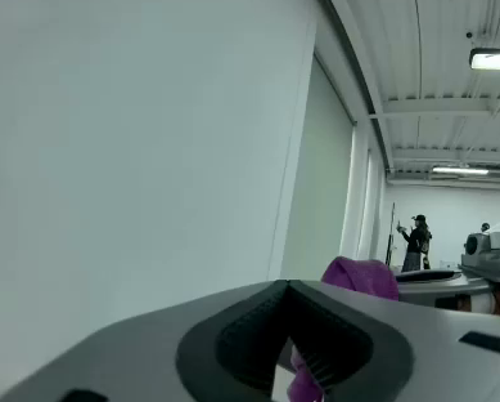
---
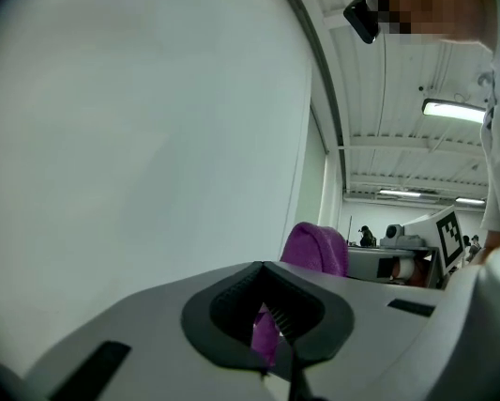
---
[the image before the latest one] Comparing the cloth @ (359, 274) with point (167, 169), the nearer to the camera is the cloth @ (359, 274).
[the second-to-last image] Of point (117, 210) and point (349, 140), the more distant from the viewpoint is point (349, 140).
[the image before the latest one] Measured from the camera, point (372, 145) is 2541 millimetres away.
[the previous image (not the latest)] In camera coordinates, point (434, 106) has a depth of 1570 millimetres.
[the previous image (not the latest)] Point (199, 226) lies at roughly 552 millimetres from the camera.
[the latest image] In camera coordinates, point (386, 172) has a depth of 2560 millimetres.
